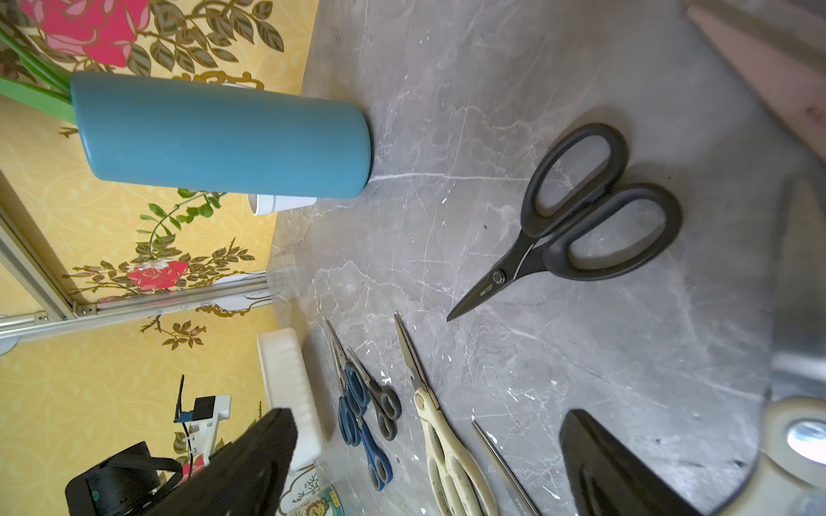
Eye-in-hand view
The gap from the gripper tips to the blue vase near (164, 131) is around 26.0 centimeters.
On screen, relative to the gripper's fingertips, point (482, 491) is lower.
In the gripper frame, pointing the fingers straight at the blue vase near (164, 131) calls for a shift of 18.9 centimeters left and 7.1 centimeters up.
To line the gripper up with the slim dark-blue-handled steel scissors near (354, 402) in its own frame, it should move 10.1 centimeters left and 29.2 centimeters down.
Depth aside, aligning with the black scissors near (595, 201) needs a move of 9.0 centimeters right and 4.5 centimeters up.
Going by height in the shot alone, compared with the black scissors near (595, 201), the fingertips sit lower.
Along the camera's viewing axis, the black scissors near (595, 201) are 15.1 centimeters out.
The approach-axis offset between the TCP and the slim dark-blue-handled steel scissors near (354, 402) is 24.1 centimeters.
